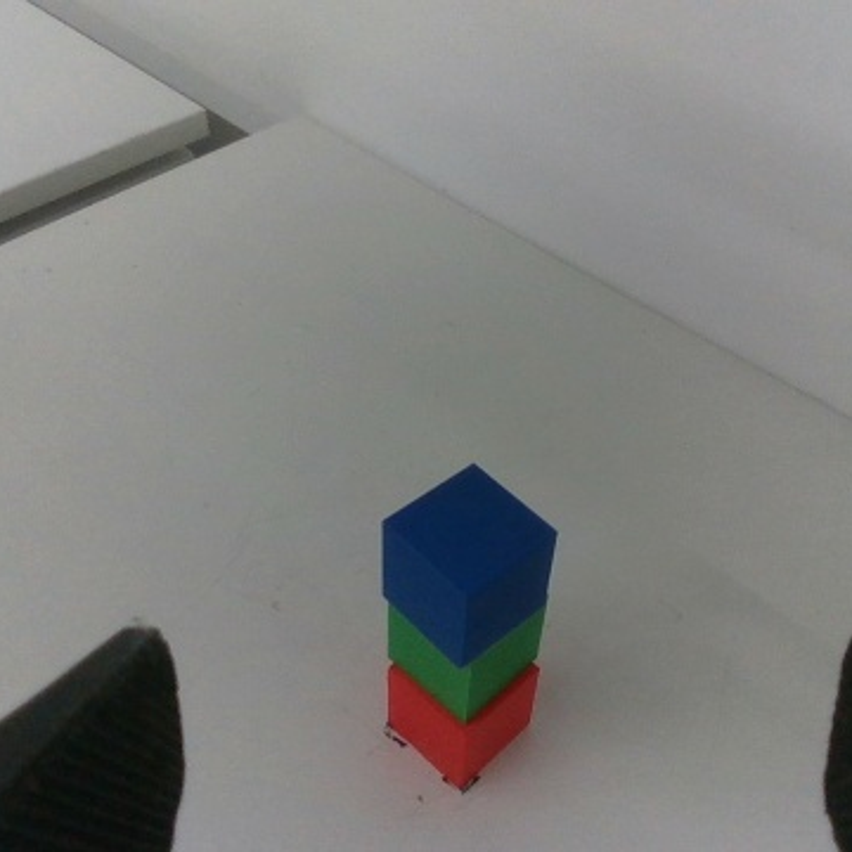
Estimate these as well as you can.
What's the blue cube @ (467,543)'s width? 7 centimetres
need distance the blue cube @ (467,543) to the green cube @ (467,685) 7 centimetres
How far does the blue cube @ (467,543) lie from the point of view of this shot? 41 centimetres
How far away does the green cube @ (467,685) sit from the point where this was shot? 44 centimetres
